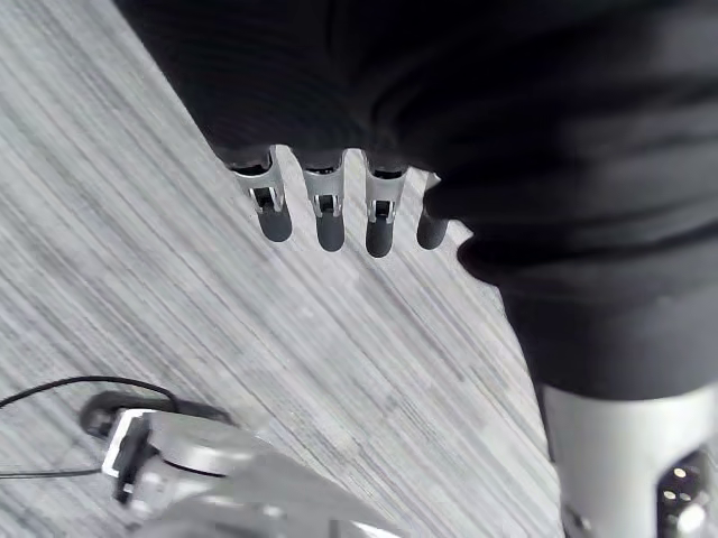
the spot at pixel column 68, row 508 compared to the spot at pixel column 444, row 435, nearer: The spot at pixel column 68, row 508
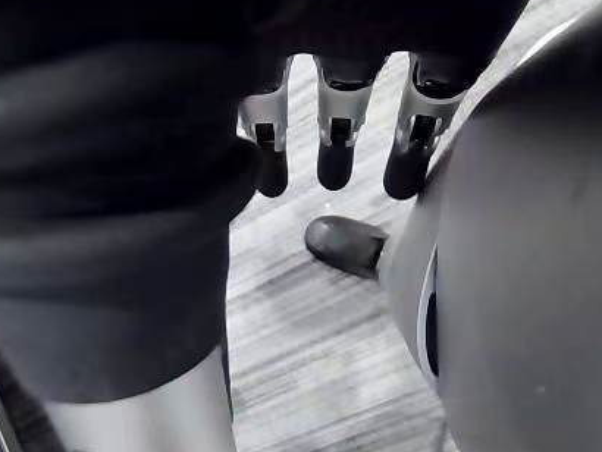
the spot at pixel column 394, row 209 compared to the spot at pixel column 567, row 226, nearer: The spot at pixel column 567, row 226
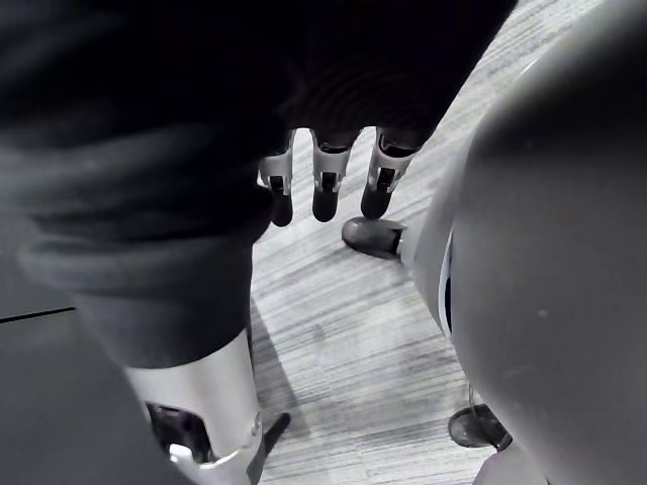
the spot at pixel column 41, row 79 compared to the spot at pixel column 422, row 105, nearer: The spot at pixel column 41, row 79
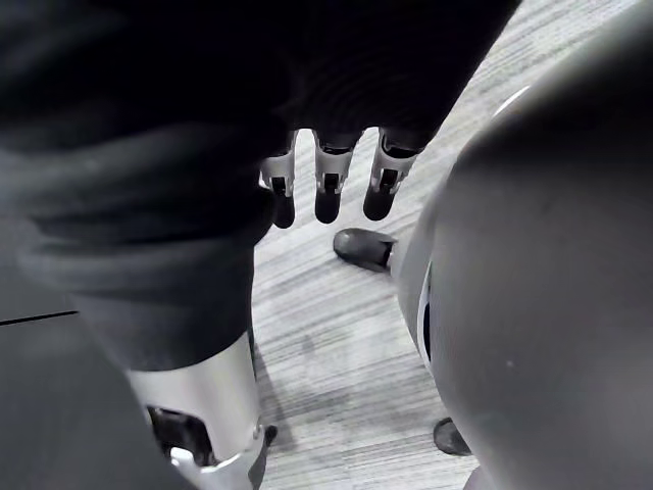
the spot at pixel column 398, row 142 compared to the spot at pixel column 546, row 413, nearer: The spot at pixel column 546, row 413
